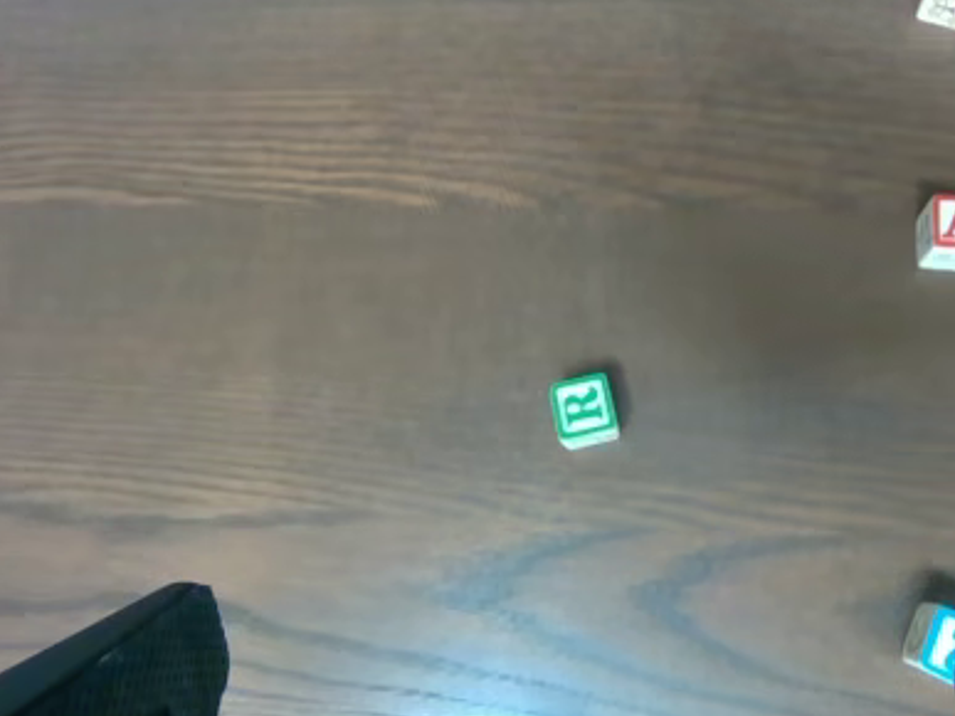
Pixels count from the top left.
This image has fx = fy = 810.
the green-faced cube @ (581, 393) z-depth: 40.7 cm
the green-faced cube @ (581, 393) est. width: 3.1 cm
